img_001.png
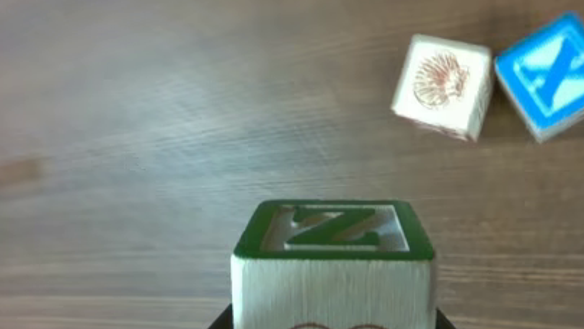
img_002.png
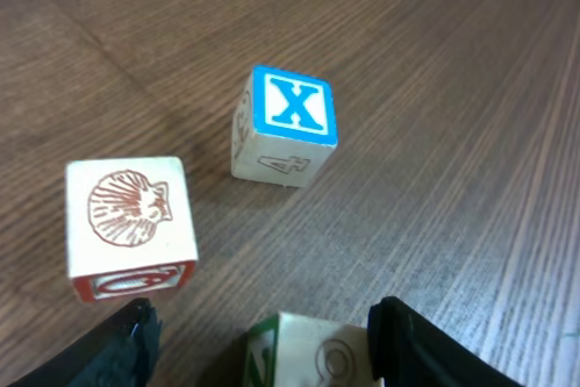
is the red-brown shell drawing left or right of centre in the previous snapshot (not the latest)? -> Right.
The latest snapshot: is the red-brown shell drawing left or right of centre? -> Left.
